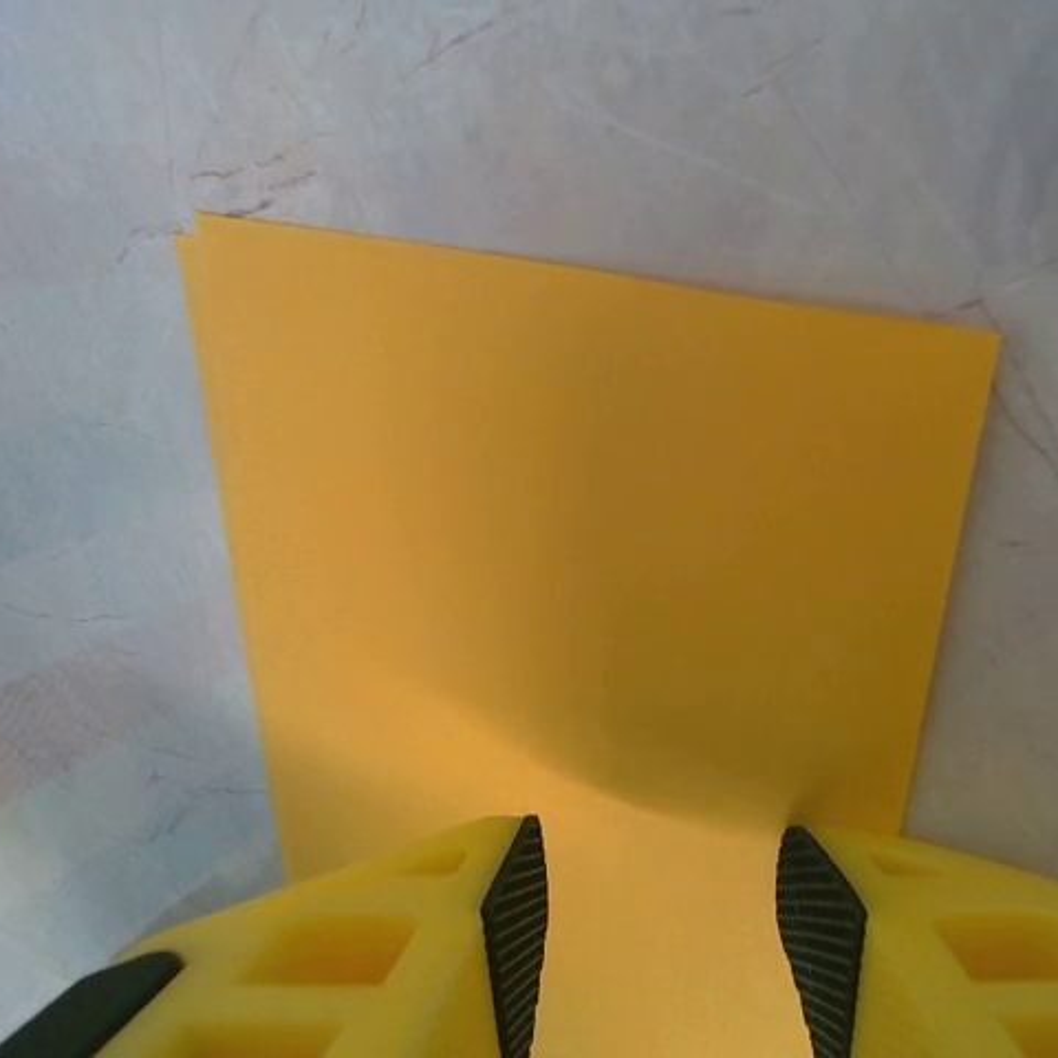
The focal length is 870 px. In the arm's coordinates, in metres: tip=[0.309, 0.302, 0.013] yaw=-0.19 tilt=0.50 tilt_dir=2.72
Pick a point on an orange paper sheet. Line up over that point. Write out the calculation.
Orange paper sheet: at (594, 541)
Spot straight below the gripper: (694, 830)
Gap right in the picture ~ -0.011 m
Gap up in the picture ~ 0.034 m
Picture right, in the arm's axes = (cos(yaw), sin(yaw)) = (cos(-0.19), sin(-0.19)) = (0.982, -0.189)
Picture up, in the arm's axes = (-sin(yaw), cos(yaw)) = (0.189, 0.982)
Move = gap right * picture right + gap up * picture up = -0.011 * (0.982, -0.189) + 0.034 * (0.189, 0.982) = (-0.004, 0.035) m
Goal = tip + move = (0.309, 0.302) + (-0.004, 0.035) = (0.305, 0.337) m
Distance to move = sqrt((-0.004)**2 + 0.035**2) = 0.035 m
Lined up already (within 0.02 m)? 0.035 >= 0.02, so no
